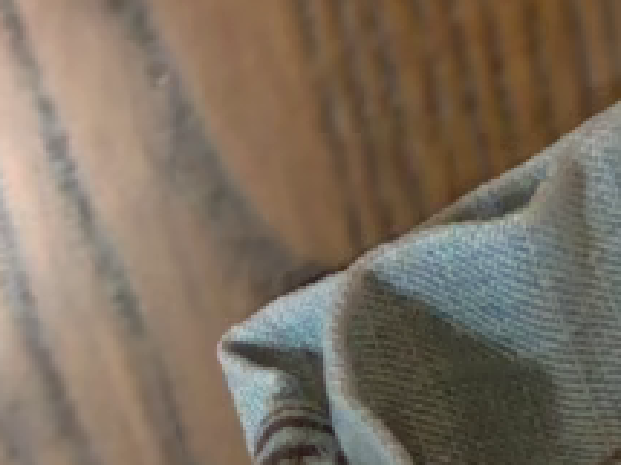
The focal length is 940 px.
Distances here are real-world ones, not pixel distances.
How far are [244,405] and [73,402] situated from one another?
0.018 metres

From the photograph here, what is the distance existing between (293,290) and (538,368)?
0.079 ft

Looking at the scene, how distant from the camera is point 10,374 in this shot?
0.309 ft

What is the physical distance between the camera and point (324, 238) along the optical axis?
0.088 meters

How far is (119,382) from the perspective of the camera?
93mm

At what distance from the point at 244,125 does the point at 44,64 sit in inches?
0.74

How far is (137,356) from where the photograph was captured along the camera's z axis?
0.092 metres

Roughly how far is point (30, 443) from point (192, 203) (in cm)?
3.0

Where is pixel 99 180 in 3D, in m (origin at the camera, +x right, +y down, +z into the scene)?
(-0.019, -0.005, 0.089)

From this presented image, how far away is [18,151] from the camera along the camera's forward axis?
8.9 cm

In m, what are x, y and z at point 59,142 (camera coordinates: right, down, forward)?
(-0.023, -0.008, 0.089)

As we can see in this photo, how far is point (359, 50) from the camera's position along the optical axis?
3.30 inches

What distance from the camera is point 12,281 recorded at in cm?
9.2

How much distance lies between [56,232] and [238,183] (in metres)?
0.018

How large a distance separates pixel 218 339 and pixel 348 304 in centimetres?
1.5

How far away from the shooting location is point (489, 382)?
0.273 feet

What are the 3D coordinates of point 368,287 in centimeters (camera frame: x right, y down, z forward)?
(0.5, 0.5, 8.3)

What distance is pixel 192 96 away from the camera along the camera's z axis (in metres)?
0.087
